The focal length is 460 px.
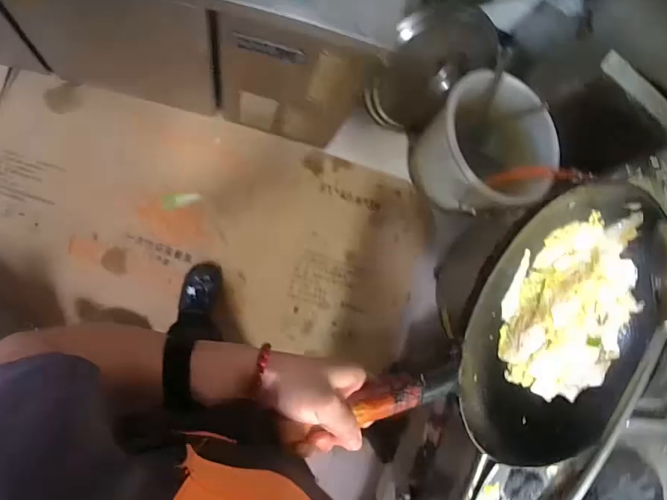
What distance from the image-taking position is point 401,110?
1.46 meters

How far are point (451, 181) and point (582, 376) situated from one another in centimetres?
80.5

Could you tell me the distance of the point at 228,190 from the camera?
144.0cm

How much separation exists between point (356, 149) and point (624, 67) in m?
0.93

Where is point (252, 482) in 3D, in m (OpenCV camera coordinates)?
(-0.045, 0.140, 0.246)

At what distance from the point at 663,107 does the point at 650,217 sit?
2.894ft

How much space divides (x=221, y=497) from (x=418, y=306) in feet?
4.47

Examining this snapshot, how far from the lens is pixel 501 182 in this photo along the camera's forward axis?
4.219 ft

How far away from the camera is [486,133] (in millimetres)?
1276

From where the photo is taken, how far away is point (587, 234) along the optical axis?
20.73 inches

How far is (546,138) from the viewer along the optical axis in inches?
49.62

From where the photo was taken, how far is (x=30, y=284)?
122.3 centimetres

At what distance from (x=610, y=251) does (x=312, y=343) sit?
3.419 ft

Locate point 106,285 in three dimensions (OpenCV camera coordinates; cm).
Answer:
(-70.5, 12.0, 130.5)

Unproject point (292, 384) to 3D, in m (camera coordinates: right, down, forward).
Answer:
(-0.031, 0.107, 0.352)

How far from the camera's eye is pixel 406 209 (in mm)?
1532

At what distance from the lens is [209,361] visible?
1.123ft
